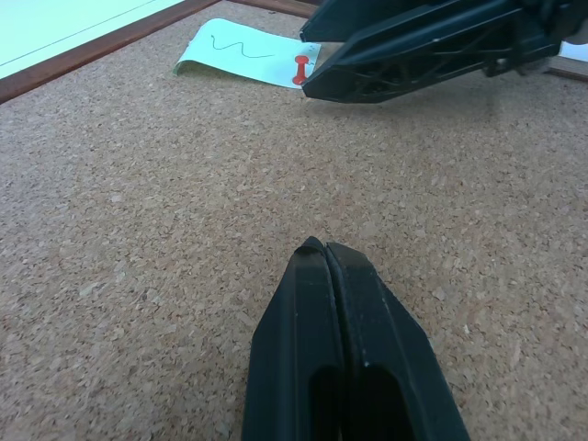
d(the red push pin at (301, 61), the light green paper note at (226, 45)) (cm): 4.2
